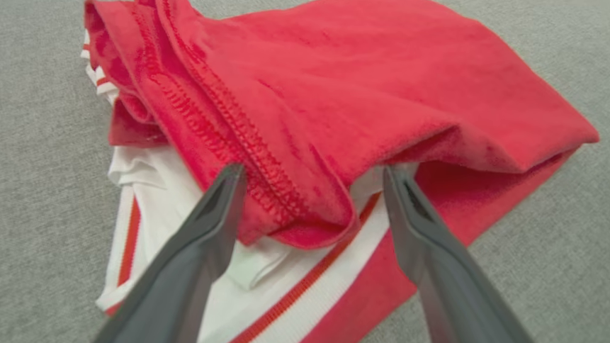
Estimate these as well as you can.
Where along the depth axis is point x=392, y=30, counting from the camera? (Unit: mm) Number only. 178
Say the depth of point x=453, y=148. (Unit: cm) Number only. 12.0
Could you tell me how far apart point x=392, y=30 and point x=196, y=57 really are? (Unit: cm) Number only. 10.7
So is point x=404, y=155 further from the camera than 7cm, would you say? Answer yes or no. yes
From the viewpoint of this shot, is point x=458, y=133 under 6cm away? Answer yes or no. no
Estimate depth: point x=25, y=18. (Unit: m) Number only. 0.228
